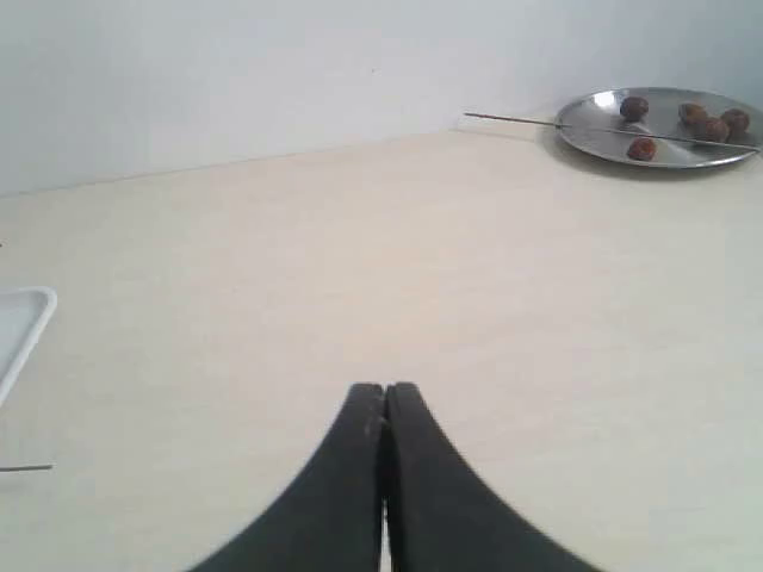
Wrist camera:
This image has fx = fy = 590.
the tray @ [22, 325] from gripper fingertips = 39.3 cm
